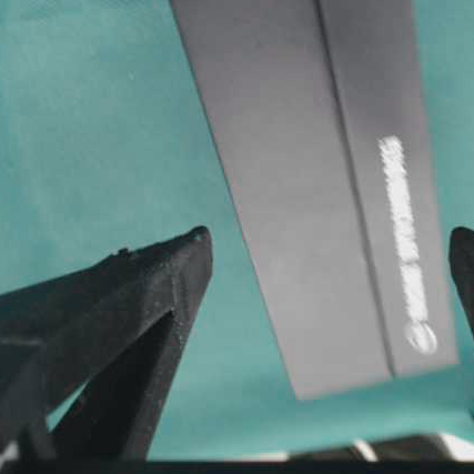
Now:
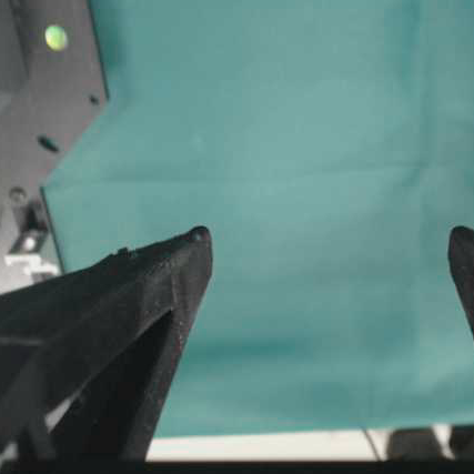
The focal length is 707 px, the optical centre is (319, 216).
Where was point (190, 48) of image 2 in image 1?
out of view
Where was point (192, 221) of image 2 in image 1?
out of view
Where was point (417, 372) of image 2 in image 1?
hidden
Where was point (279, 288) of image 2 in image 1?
out of view
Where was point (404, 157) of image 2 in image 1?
out of view
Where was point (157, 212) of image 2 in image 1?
out of view
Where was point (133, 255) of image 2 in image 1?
on the gripper
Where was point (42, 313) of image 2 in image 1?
on the gripper
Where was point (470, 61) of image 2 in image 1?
out of view
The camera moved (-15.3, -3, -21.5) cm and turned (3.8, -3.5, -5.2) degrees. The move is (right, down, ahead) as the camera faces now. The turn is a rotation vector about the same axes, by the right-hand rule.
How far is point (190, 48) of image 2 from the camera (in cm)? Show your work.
Same point in image 1: out of view, so can't triangulate
Depth ~ 39.9 cm
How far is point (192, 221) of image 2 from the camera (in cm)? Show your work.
Same point in image 1: out of view, so can't triangulate
Depth ~ 46.5 cm
